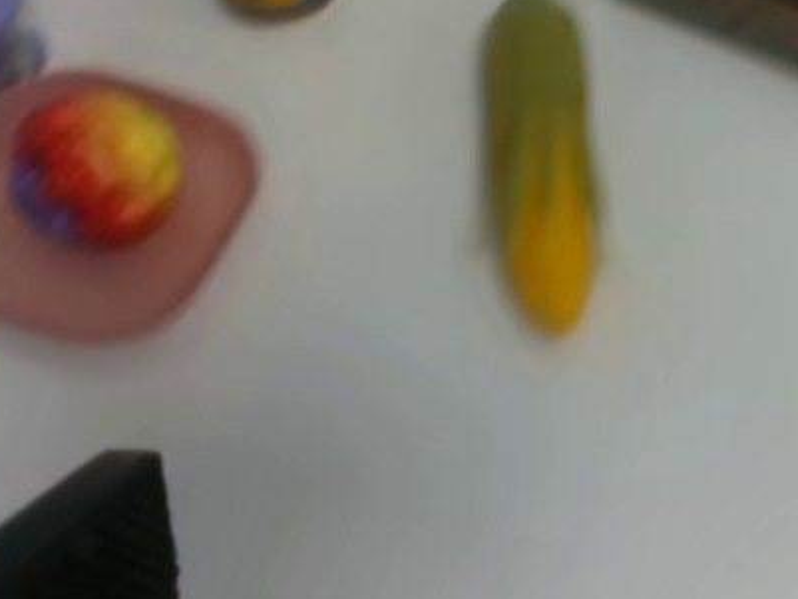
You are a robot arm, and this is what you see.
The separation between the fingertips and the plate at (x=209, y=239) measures 43.2 cm.
